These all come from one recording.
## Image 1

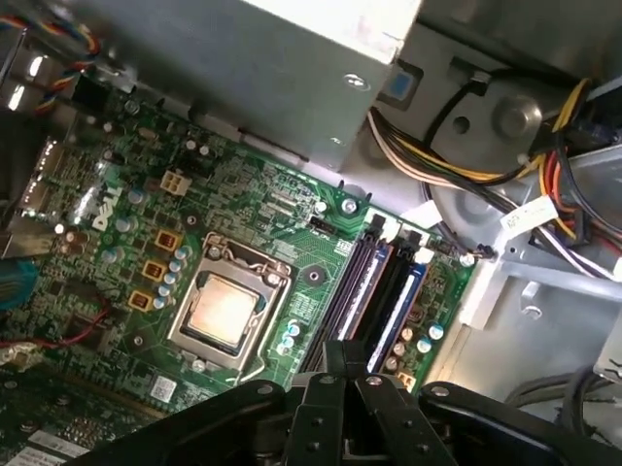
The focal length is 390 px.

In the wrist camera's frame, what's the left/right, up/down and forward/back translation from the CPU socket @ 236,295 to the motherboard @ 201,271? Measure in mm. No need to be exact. 19 mm to the left, 13 mm up, 1 mm forward
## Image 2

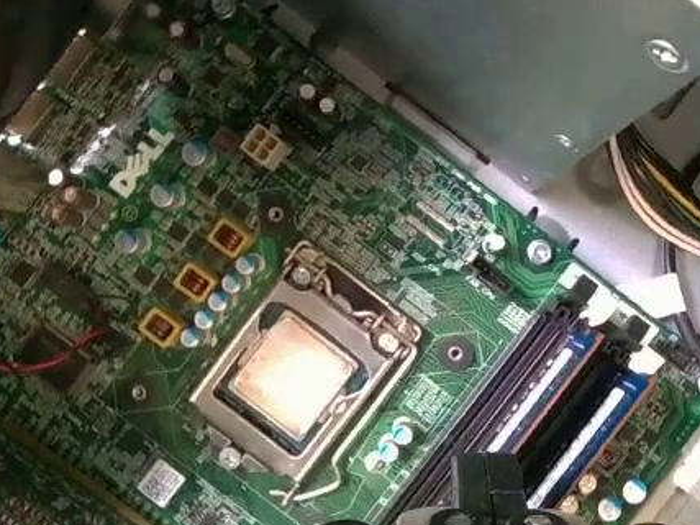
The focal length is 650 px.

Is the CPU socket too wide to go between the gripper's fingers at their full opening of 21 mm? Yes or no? Yes
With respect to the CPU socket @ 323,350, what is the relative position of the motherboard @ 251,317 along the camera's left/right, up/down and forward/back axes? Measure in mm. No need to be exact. 24 mm to the left, 11 mm up, 1 mm forward
